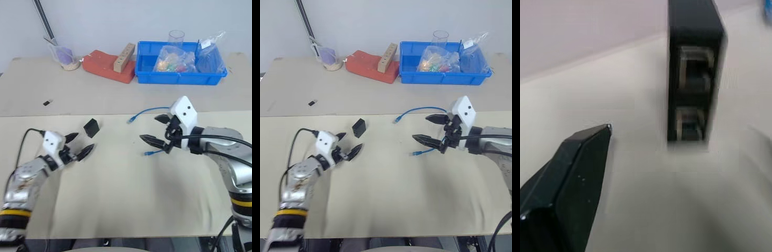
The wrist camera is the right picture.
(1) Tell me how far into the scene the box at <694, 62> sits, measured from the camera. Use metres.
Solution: 0.088 metres.
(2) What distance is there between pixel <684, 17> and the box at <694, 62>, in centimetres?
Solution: 1.6 centimetres.
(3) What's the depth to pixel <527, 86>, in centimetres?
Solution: 15.8 centimetres.
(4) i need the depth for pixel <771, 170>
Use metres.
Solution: 0.100 metres.
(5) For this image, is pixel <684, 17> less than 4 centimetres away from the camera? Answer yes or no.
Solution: No.
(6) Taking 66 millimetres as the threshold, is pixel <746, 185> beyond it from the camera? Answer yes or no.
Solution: Yes.
